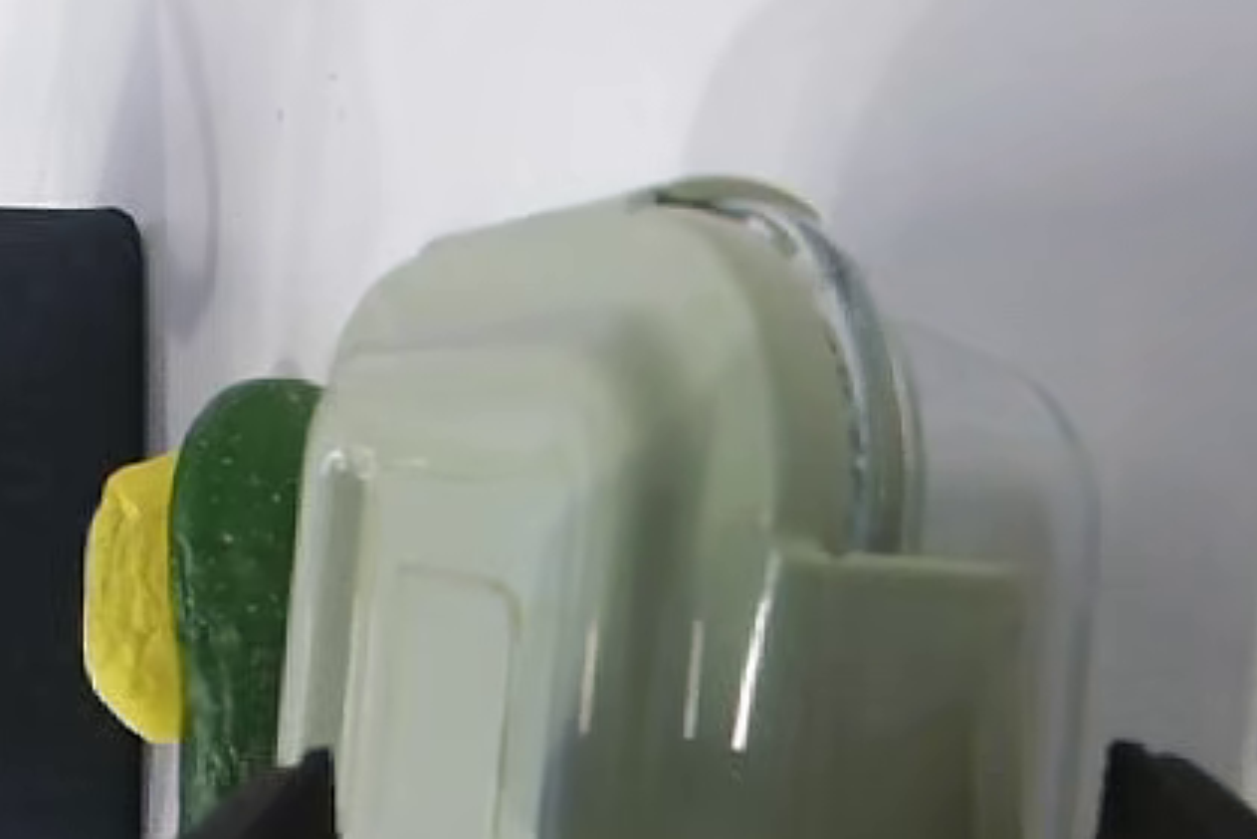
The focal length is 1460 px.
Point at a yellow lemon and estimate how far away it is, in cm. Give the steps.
Position in the image: (129, 640)
Opposite edges: (126, 468), (136, 731)
Apparent size = √((136 - 126)² + (731 - 468)²) = 263 px
Real size ≈ 6.1 cm
Depth = focal length × real size / apparent size = 1460 × 6.1 / 263 = 33.9 cm
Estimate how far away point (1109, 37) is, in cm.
16.4
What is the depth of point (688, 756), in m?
0.121
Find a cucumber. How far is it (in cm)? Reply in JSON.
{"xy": [234, 488], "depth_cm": 28.0}
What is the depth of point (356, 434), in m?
0.171
